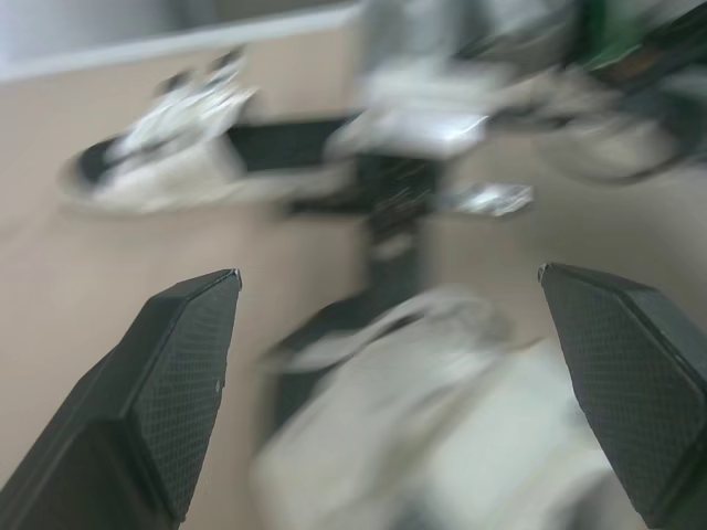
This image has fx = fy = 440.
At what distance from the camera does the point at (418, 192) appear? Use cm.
19.1 centimeters
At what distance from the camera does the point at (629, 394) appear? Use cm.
7.0 centimeters
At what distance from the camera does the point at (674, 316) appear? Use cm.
6.9 centimeters
